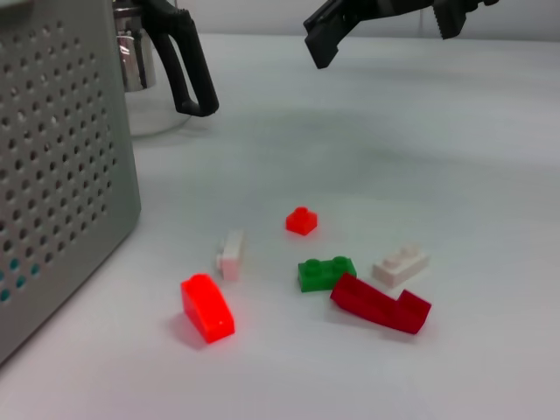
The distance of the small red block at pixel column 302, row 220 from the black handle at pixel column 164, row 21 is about 226 millimetres.
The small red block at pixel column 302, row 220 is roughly 21 millimetres across.
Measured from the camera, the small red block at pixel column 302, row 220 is 352 millimetres away.
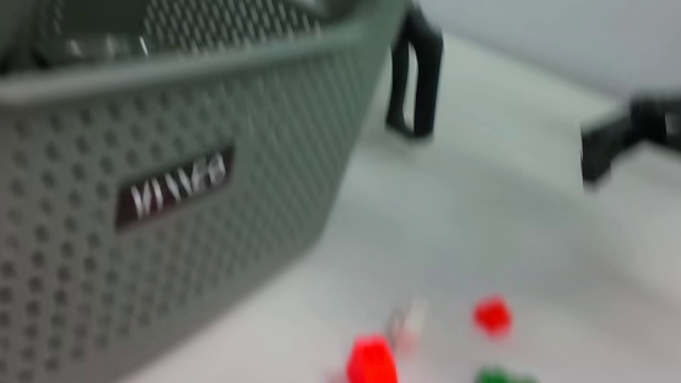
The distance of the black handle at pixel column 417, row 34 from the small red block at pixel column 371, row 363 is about 273 millimetres.
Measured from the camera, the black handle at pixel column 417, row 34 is 559 millimetres away.
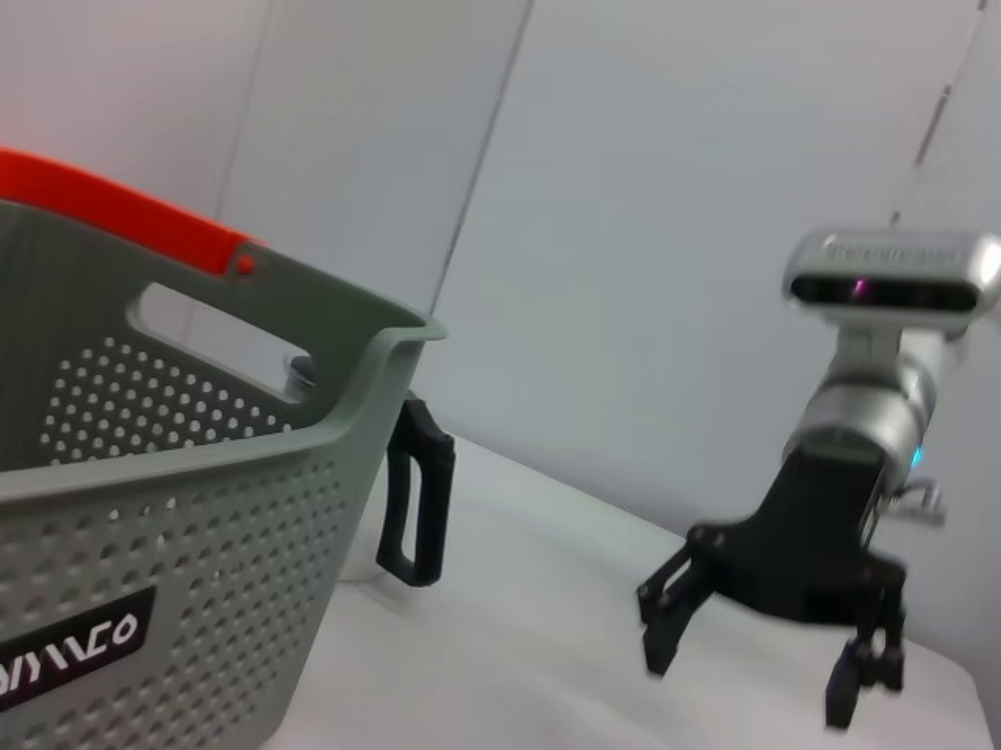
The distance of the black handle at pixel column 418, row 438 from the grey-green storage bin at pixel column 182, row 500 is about 284 millimetres.
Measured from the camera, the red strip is 466 millimetres away.
